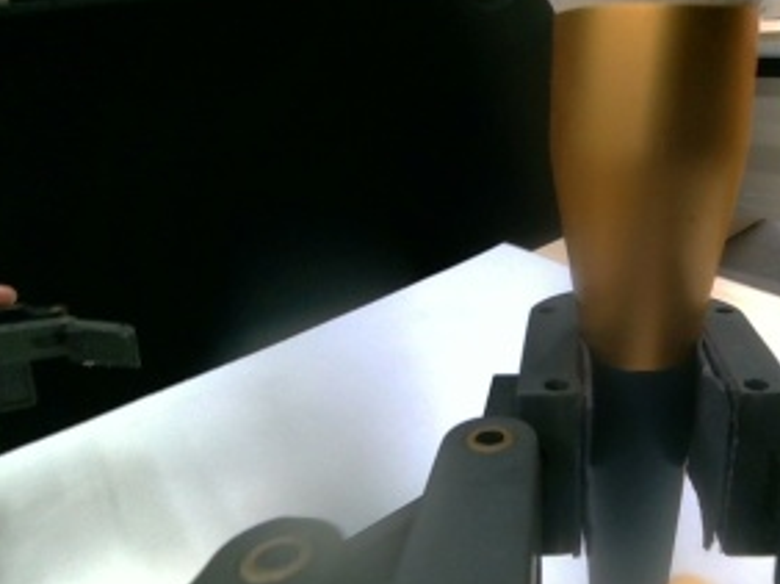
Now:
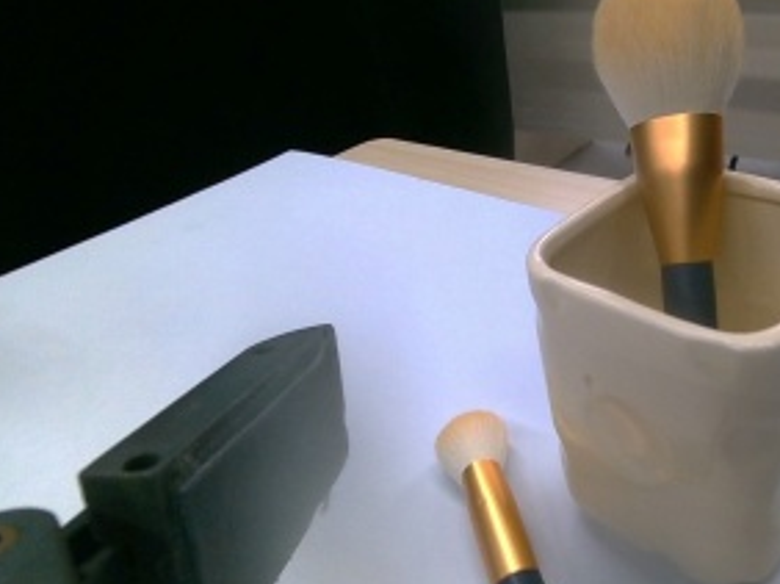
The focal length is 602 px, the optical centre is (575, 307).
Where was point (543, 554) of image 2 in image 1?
out of view
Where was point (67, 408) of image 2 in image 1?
[329, 481]
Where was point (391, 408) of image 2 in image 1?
hidden
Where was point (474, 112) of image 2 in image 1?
hidden
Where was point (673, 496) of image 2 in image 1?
out of view
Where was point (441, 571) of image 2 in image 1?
out of view
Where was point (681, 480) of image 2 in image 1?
out of view
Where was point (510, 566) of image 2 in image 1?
out of view
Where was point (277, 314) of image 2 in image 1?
hidden
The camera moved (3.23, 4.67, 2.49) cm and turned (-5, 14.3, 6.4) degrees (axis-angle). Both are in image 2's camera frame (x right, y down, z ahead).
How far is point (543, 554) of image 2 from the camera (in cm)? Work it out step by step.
In image 1: out of view, so can't triangulate
Estimated depth ≈ 21.4 cm
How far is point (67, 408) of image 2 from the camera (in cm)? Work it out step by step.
In image 1: (329, 481)
Lens distortion: small
Corrected for the turn = (329, 481) rotated by (5, -14.3, -6.4) degrees = (161, 484)
Shift in x = 161 − 67 = 94 px
Pixels from centre = 161 − 575 = -414 px
Depth = (focal length × move right − pixels from centre × move ahead) ÷ shift = (602 × 3.23 − (-414) × 2.49) ÷ 94 = (1944.46 − (-1030.86)) ÷ 94 = 2975.32 ÷ 94 = 31.7 cm
